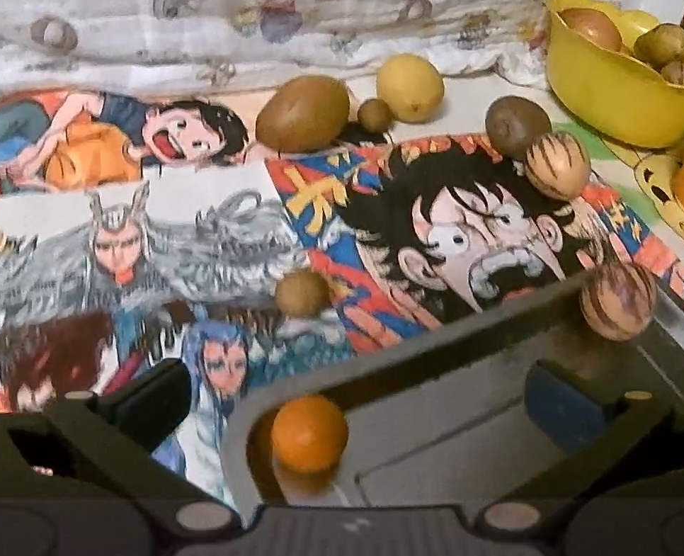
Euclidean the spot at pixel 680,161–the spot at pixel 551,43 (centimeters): 19
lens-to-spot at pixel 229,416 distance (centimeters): 24
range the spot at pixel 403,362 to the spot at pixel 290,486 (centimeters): 9
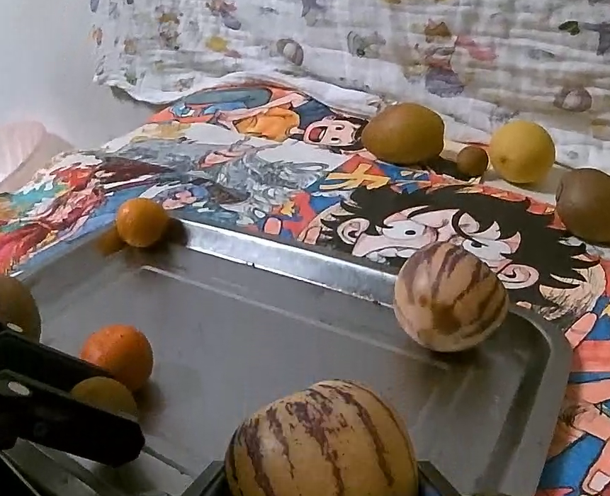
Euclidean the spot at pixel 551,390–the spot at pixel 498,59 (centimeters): 36
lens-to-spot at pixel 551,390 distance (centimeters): 20
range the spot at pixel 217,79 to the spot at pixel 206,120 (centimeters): 12
